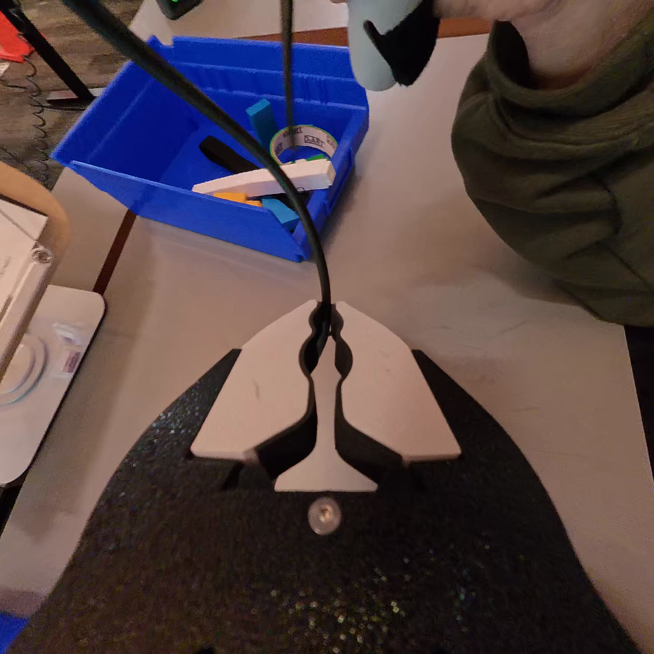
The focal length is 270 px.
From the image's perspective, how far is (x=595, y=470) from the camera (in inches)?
8.82

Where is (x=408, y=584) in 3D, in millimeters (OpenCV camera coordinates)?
(12, 39, 41)

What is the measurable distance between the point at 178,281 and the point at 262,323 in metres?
0.131

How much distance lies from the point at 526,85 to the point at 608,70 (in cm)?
4.4

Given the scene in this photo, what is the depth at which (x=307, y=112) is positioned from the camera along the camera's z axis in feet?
1.162

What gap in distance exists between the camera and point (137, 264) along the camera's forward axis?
0.368 m

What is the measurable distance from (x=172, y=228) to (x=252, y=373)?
0.383 meters

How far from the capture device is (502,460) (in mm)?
62

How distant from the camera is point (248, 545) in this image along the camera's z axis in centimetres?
4.5

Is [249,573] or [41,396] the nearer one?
[249,573]

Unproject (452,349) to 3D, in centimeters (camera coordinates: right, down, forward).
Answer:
(12.4, 2.2, 27.3)

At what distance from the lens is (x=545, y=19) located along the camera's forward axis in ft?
0.350

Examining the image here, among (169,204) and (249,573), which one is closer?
(249,573)

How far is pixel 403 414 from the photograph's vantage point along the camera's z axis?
72 millimetres

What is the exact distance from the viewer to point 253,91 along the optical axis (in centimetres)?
36.0

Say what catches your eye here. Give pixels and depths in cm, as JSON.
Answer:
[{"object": "counter", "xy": [460, 318], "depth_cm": 28.1}]

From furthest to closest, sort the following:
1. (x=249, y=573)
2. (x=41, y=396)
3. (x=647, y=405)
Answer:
(x=41, y=396)
(x=647, y=405)
(x=249, y=573)
